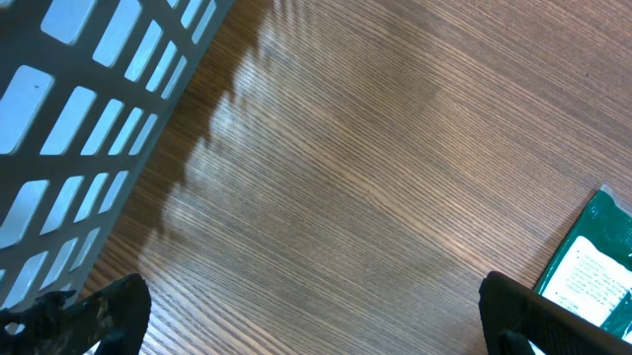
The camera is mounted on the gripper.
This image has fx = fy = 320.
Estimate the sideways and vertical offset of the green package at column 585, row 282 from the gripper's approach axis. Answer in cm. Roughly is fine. Right: 20 centimetres, down: 10 centimetres.
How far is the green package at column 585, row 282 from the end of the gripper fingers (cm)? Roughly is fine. 25 centimetres.
